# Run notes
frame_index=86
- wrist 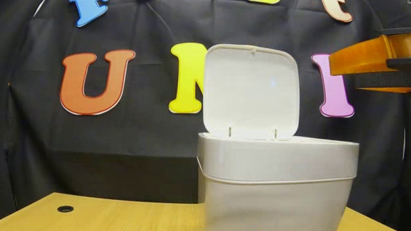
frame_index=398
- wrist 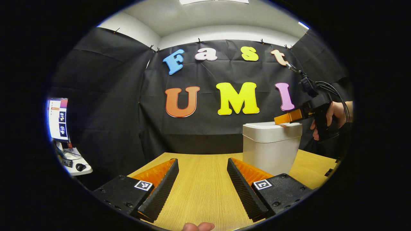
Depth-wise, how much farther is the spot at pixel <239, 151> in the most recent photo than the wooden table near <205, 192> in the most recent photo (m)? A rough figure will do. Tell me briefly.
Depth difference is 0.45 m.
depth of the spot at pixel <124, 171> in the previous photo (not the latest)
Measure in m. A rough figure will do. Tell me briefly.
I'd say 0.67 m.
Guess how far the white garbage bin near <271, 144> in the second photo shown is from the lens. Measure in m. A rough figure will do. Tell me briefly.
Roughly 0.23 m from the viewpoint.
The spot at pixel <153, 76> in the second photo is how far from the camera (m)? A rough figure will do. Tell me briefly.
Approximately 0.83 m.
